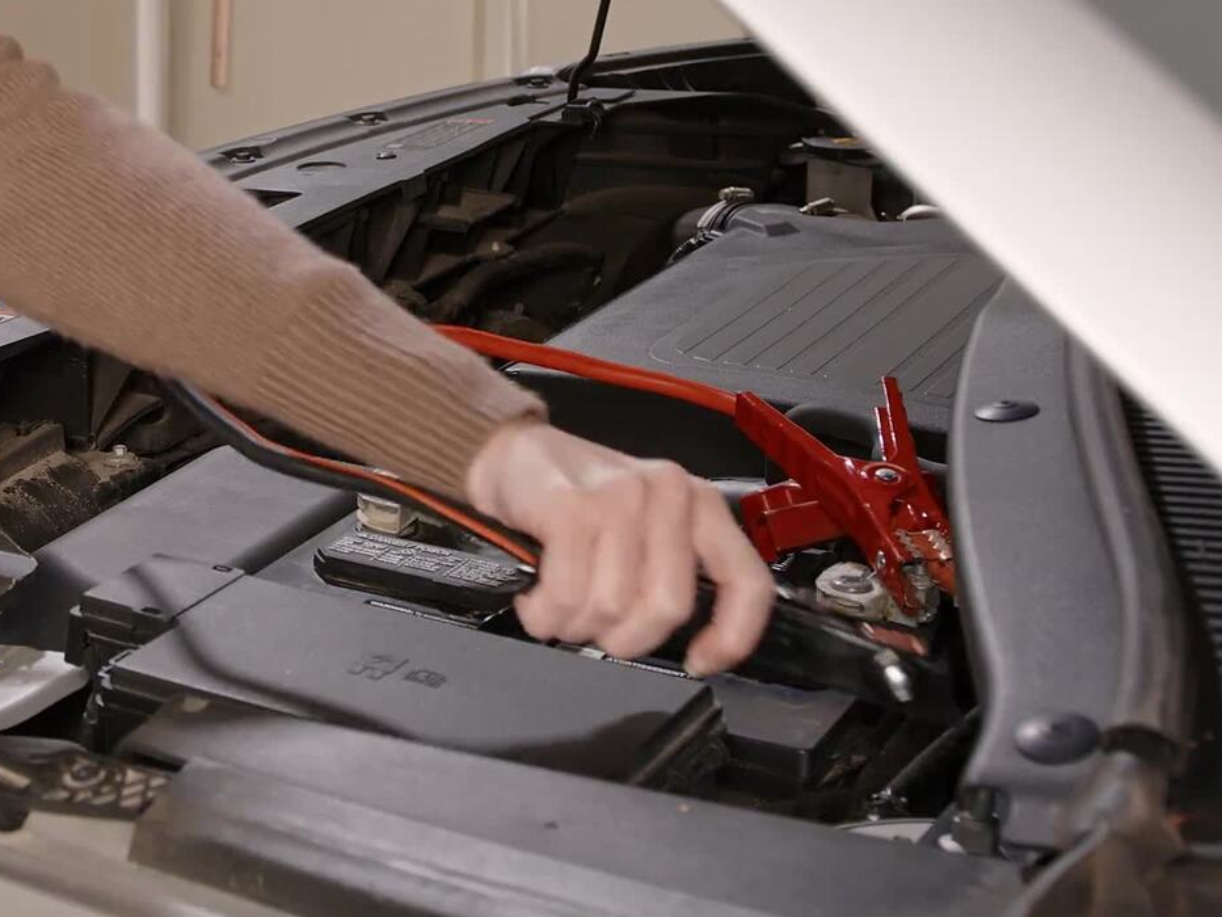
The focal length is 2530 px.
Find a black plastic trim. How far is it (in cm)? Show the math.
Position in the image: (1054, 567)
Opposite edges: (1024, 294), (1065, 838)
Size in pixels = √((1065 − 1024)² + (838 − 294)²) = 546 px
Real size ≈ 26.1 cm
Distance from the camera = focal length × real size / size in pixels = 2530 × 26.1 / 546 = 120.9 cm
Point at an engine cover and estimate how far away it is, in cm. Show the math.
Position in the image: (808, 312)
Opposite edges: (519, 374), (982, 306)
Size in pixels = √((982 − 519)² + (374 − 306)²) = 468 px
Real size ≈ 34.4 cm
Distance from the camera = focal length × real size / size in pixels = 2530 × 34.4 / 468 = 186.0 cm
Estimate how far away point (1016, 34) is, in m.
0.966
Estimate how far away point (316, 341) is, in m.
1.168
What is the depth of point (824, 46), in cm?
98.2
